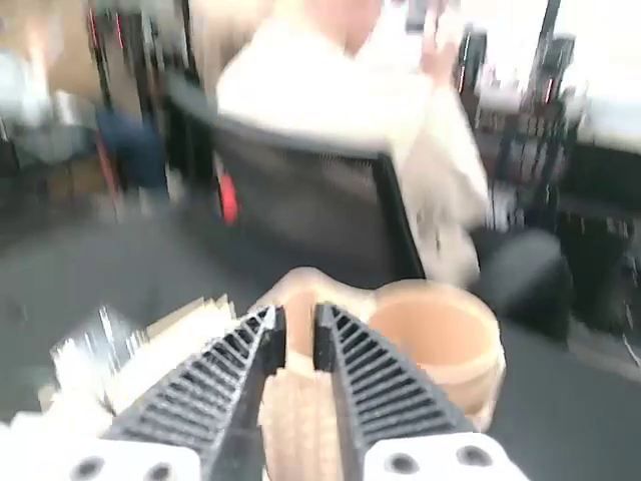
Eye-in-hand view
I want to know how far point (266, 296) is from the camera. roughly 58.4 centimeters
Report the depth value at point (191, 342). roughly 50.2 centimeters
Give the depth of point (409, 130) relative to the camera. roughly 59.8 centimeters
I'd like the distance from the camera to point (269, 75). roughly 62.9 centimeters
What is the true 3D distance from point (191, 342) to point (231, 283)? roughly 12.1 centimeters
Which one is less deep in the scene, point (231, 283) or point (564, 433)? point (564, 433)
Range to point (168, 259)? roughly 66.8 centimeters
